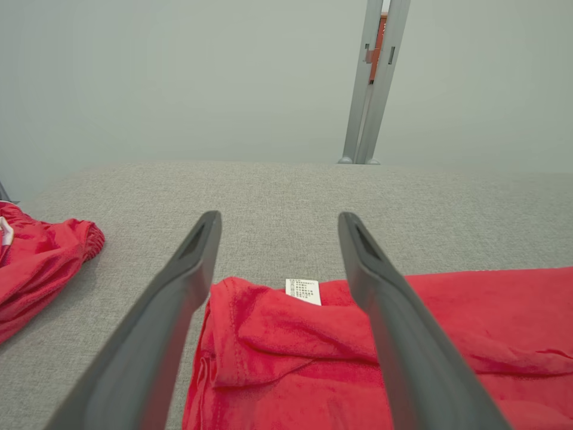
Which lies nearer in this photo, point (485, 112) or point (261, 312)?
point (261, 312)

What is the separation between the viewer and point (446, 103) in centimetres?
67.8

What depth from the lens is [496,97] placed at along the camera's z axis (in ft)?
2.200

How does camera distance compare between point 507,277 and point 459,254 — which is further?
point 459,254

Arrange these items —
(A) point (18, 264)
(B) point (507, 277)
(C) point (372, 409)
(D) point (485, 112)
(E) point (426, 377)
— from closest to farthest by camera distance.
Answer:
(E) point (426, 377) → (C) point (372, 409) → (A) point (18, 264) → (B) point (507, 277) → (D) point (485, 112)

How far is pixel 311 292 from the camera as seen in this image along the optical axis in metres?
0.226

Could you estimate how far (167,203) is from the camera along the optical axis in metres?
0.333

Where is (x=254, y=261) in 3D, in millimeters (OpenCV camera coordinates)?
(-29, 41, 265)

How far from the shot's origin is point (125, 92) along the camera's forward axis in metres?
0.644

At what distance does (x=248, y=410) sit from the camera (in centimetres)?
16.7

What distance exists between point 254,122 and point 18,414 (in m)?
0.646

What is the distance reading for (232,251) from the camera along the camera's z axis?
0.897ft

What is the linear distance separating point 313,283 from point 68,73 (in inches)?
29.13

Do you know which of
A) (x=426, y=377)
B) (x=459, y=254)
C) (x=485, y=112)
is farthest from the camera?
(x=485, y=112)

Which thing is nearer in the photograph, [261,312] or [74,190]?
[261,312]

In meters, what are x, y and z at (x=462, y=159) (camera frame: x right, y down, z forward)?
(0.453, -0.144, 0.765)

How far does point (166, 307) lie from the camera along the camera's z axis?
0.068 metres

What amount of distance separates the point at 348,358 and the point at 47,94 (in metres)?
0.837

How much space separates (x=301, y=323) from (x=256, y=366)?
0.123ft

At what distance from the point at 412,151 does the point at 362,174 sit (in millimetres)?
407

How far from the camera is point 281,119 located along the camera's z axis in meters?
0.698

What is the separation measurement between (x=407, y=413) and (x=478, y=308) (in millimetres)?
211

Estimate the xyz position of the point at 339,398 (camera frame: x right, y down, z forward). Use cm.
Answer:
(3.1, 11.0, 17.8)
